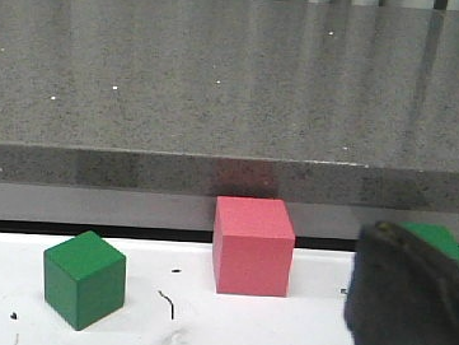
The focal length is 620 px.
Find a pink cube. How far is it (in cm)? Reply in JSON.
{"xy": [253, 245], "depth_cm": 51.2}
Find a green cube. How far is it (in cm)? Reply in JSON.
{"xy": [84, 278], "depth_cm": 46.9}
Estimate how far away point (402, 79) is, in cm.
78.2
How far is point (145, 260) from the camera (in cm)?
57.1
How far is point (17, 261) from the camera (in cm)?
55.9
